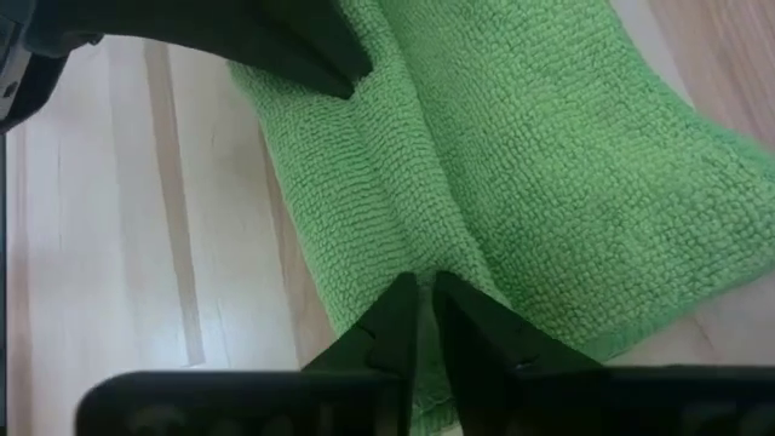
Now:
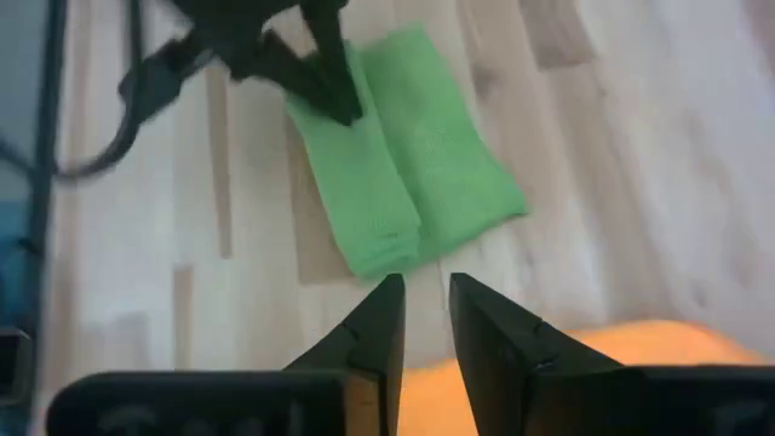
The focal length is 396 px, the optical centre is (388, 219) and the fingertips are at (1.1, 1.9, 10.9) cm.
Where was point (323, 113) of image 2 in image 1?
[295, 85]
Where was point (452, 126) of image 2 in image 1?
[571, 49]
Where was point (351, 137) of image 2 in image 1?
[349, 113]
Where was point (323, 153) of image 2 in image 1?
[298, 155]
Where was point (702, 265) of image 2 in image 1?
out of view
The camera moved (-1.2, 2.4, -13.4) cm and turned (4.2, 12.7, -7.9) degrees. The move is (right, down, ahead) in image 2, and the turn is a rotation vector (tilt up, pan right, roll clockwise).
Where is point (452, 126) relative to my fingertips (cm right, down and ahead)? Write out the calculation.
Match in image 1: (571, 49)
Lens distortion: small
Without the rotation = (571, 49) rotated by (-4.2, -12.7, 7.9) degrees = (487, 112)
Parallax in x = 487 - 452 = 35 px
Pixels from centre = 487 - 388 = 99 px
Depth = (focal length · move right - pixels from centre · move ahead) / parallax = (396 · (-1.2) - 99 · (-13.4)) / 35 = (-475.2 - (-1326.6)) / 35 = 851.4 / 35 = 24.3 cm
Right of the camera = (x - centre x) · depth / focal length = (452 - 388) · 24.3 / 396 = 3.9 cm
Down from the camera = (y - centre y) · depth / focal length = (126 - 219) · 24.3 / 396 = -5.7 cm
From the fingertips = (right, down, depth) - fingertips = (3.9, -5.7, 24.3) - (1.1, 1.9, 10.9) = (2.8, -7.6, 13.4) cm
Is that point where the fingertips would close? no
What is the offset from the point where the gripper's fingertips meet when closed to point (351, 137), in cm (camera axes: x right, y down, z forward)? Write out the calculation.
Match in image 1: (349, 113)
Lens distortion: small
Without the rotation = (349, 113) rotated by (-4.2, -12.7, 7.9) degrees = (272, 129)
Parallax in x = 272 - 351 = -79 px
Pixels from centre = 272 - 388 = -116 px
Depth = (focal length · move right - pixels from centre · move ahead) / parallax = (396 · (-1.2) - (-116) · (-13.4)) / (-79) = (-475.2 - 1554.4) / (-79) = -2029.6 / (-79) = 25.7 cm
Right of the camera = (x - centre x) · depth / focal length = (351 - 388) · 25.7 / 396 = -2.4 cm
Down from the camera = (y - centre y) · depth / focal length = (137 - 219) · 25.7 / 396 = -5.3 cm
From the fingertips = (right, down, depth) - fingertips = (-2.4, -5.3, 25.7) - (1.1, 1.9, 10.9) = (-3.5, -7.2, 14.8) cm
Is that point where the fingertips would close? no
